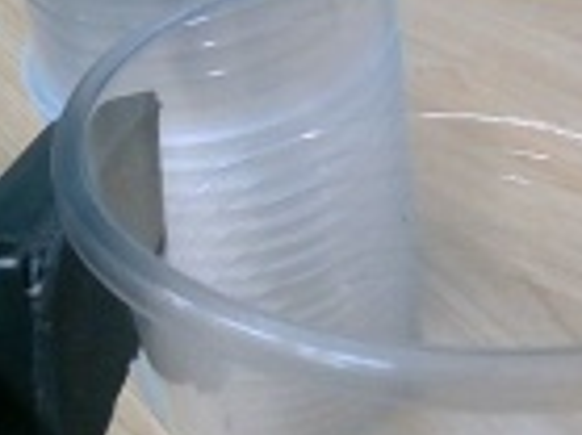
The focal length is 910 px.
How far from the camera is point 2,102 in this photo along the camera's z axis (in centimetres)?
33.3

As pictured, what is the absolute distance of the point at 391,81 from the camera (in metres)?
0.096

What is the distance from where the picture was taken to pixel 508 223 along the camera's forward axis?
0.331 feet

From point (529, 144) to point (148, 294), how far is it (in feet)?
0.181

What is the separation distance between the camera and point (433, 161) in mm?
100

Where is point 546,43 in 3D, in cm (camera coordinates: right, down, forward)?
(2.7, -1.8, 9.3)

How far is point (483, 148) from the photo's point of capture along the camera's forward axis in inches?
3.89

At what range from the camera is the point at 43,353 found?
6.4 centimetres

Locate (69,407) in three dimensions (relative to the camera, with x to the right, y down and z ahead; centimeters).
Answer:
(-1.6, 1.3, 6.7)

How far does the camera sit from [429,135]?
99 millimetres

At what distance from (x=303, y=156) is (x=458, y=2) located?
0.077 ft

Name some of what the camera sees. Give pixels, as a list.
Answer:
- single clear plastic cup (466, 311)

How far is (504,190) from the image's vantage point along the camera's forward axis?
10.0 centimetres
